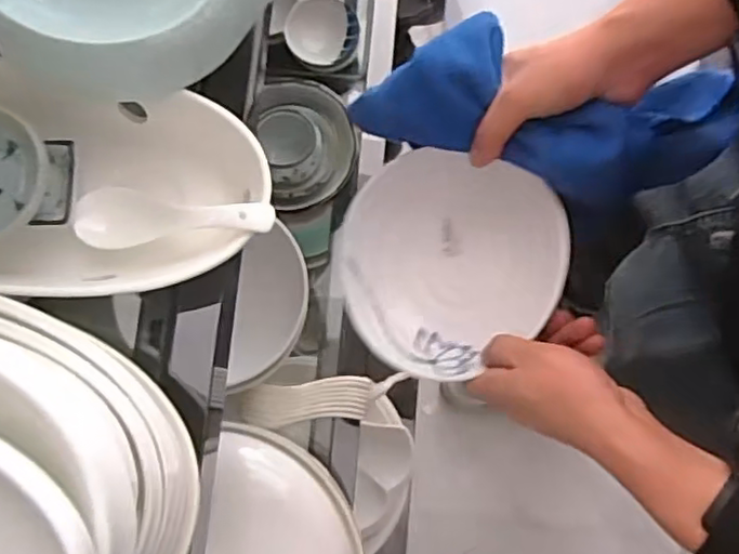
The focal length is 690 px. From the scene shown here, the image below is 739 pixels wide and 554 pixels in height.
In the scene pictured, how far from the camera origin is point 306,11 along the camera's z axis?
80.7 centimetres

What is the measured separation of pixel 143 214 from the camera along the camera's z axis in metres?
0.433

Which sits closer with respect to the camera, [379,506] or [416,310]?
[416,310]

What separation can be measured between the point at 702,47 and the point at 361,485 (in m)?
0.804

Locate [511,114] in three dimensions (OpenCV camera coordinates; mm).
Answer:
(98, -112, 477)

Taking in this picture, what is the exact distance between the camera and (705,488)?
0.398 meters

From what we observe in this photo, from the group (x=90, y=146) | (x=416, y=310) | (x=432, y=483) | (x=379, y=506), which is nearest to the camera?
(x=90, y=146)

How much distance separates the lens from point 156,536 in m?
0.343

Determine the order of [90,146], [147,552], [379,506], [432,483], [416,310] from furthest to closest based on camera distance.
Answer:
[432,483] → [379,506] → [416,310] → [90,146] → [147,552]

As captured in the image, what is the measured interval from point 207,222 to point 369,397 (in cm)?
40.1

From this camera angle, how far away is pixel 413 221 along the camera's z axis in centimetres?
56.5

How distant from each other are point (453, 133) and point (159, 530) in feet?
1.090

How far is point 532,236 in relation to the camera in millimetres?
561

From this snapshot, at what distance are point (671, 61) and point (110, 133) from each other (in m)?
0.367

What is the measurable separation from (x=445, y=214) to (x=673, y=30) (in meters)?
0.212

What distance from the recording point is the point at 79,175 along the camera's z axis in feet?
1.517

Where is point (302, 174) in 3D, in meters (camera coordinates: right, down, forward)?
(-0.073, -0.112, 0.750)

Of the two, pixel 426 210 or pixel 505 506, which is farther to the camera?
pixel 505 506

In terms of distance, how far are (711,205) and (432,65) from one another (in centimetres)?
28.1

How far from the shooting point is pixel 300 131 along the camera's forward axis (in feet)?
2.495

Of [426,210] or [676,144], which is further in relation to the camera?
[426,210]

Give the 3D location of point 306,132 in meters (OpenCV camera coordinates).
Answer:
(-0.070, -0.160, 0.761)

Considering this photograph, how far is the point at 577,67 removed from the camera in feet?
1.477
